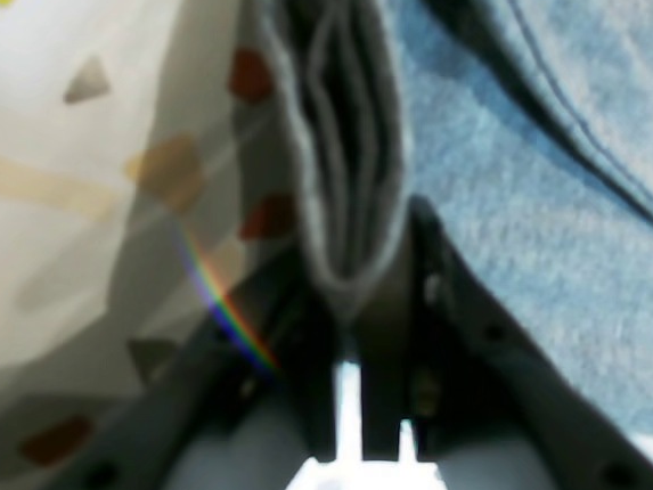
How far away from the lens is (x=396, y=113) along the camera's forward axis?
106mm

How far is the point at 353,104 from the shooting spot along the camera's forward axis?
107 mm

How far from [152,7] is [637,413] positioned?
0.160 m

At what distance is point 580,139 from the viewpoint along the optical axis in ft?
0.485

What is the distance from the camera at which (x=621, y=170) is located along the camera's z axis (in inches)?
6.09

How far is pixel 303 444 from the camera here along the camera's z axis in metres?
0.105

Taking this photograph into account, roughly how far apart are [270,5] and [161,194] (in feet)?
0.119

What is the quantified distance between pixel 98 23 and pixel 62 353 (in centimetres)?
5.0

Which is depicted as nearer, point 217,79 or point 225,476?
point 225,476

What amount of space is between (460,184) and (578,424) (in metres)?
0.073

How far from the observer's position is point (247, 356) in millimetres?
84

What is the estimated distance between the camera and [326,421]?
4.13 inches

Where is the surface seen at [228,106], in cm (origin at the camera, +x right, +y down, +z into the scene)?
(-1.7, -2.4, 10.9)

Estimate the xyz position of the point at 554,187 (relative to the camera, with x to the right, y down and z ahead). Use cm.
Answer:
(5.5, -1.4, 14.7)

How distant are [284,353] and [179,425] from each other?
2.2 cm

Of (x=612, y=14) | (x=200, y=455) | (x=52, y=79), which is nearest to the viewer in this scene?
(x=200, y=455)

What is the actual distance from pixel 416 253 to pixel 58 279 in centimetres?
5.6

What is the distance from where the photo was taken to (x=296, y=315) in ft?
0.304

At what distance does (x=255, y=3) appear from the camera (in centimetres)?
10.7

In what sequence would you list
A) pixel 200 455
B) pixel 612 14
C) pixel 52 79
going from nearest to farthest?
pixel 200 455
pixel 52 79
pixel 612 14

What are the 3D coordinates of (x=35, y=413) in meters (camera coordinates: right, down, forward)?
(-0.044, 0.026, 0.097)

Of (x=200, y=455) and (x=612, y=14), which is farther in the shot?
(x=612, y=14)

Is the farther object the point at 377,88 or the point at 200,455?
the point at 377,88
